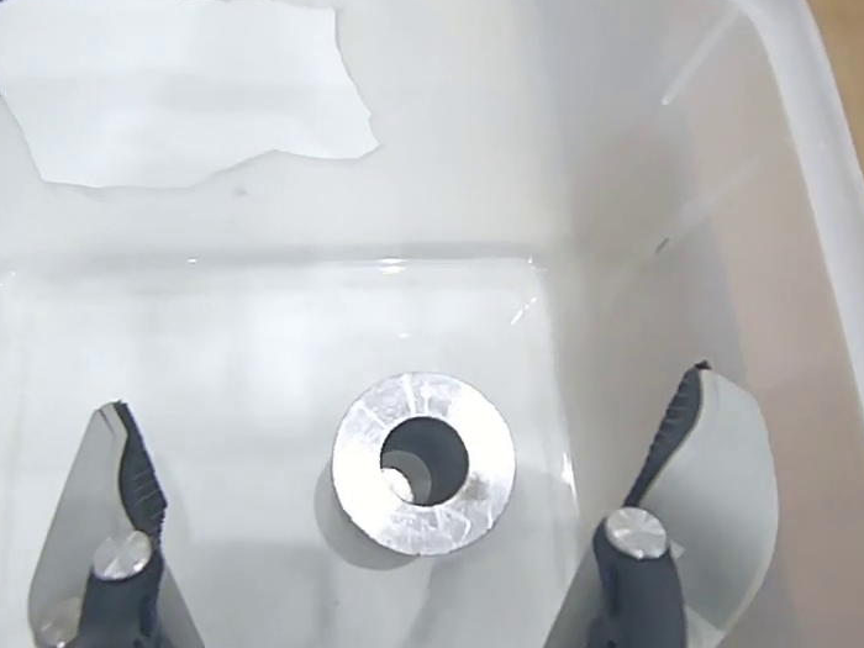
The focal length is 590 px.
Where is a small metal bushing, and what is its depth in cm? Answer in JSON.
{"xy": [425, 453], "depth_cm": 12.9}
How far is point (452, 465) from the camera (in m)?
0.126
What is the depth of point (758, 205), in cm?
10.3
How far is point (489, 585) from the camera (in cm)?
16.7
